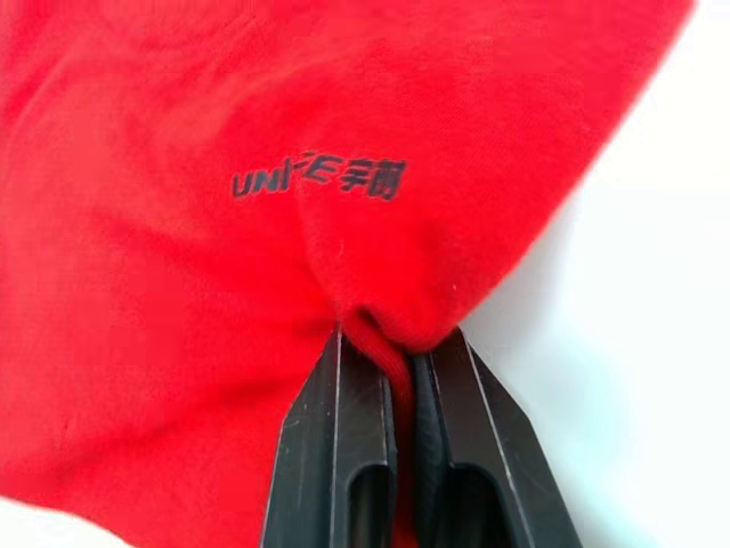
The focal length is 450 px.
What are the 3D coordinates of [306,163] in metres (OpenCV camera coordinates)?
(-0.014, -0.024, 0.100)

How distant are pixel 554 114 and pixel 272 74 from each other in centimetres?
7.5

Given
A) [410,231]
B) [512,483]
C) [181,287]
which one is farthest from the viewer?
[181,287]

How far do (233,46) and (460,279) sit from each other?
0.352ft

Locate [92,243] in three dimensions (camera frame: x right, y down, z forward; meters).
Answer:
(-0.083, -0.009, 0.134)

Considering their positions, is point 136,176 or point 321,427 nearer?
point 321,427

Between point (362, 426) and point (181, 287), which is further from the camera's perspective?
point (181, 287)

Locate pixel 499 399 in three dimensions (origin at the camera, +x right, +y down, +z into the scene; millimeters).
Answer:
(19, 19, 65)

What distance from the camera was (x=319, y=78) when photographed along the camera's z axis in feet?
0.355

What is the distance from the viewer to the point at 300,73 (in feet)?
0.369

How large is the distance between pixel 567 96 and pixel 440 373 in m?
0.055

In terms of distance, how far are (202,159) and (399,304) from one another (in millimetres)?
79

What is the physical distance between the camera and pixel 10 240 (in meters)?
0.156

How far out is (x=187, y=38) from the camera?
0.478 feet

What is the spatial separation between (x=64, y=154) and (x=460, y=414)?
168 mm

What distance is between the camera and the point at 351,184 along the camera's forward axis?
0.090 m

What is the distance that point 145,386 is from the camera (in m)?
0.109

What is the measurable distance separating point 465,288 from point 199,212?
76 millimetres

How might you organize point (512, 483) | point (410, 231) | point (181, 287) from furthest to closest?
point (181, 287) → point (410, 231) → point (512, 483)

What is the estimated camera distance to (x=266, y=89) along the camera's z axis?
11.7cm

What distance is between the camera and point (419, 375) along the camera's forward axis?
0.068 m

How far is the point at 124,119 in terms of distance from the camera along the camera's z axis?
0.151m
